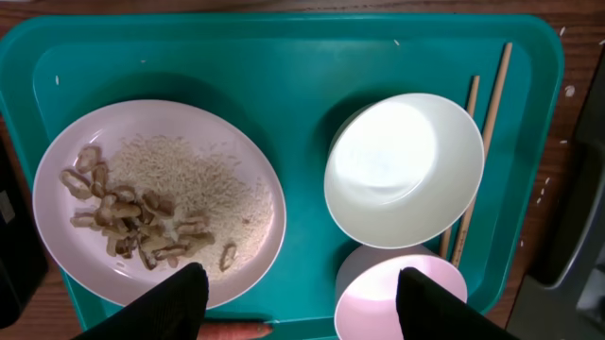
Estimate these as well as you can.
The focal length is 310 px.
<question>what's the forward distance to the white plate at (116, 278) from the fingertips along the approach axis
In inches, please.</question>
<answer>Around 4.9in</answer>
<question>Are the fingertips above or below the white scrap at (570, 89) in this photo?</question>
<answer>Below</answer>
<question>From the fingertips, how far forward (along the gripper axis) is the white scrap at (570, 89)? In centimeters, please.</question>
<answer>Around 19.7cm</answer>
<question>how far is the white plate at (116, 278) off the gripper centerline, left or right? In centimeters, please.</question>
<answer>16.1cm left</answer>
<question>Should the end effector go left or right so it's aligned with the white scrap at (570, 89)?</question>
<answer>Right</answer>
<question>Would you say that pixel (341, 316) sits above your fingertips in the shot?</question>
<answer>No</answer>
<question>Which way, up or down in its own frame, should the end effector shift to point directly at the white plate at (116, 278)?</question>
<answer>Down</answer>
